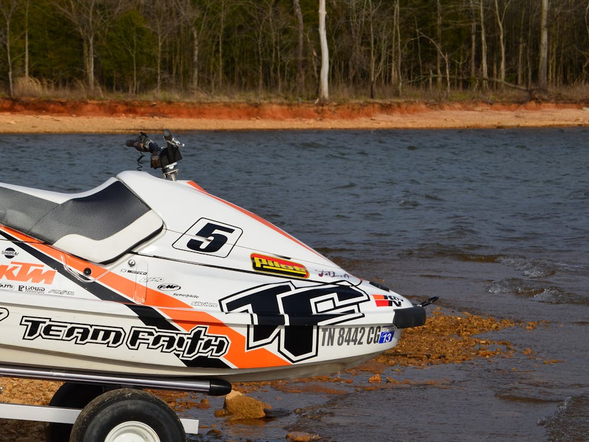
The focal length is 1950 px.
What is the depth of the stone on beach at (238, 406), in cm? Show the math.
Endpoints: (223, 402), (266, 413)
Real size ≈ 30.1 cm
Size in the image = √((266 − 223)² + (413 − 402)²) = 44 px
Distance = focal length × real size ÷ size in the image = 1950 × 30.1 ÷ 44 = 1334.0 cm
